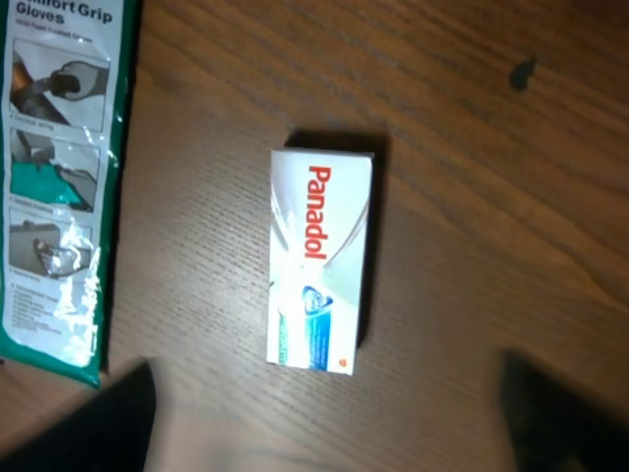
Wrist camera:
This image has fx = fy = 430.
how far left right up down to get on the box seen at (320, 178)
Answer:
Move 0.0cm right and 0.9cm up to align with the box.
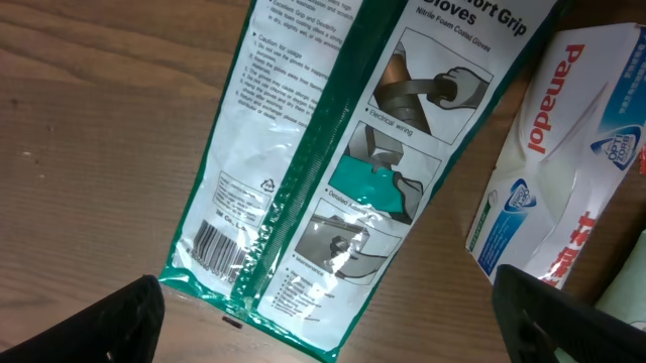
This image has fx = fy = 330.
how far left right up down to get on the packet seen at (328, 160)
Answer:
Move 0.4cm right and 0.7cm up to align with the packet seen at (328, 160).
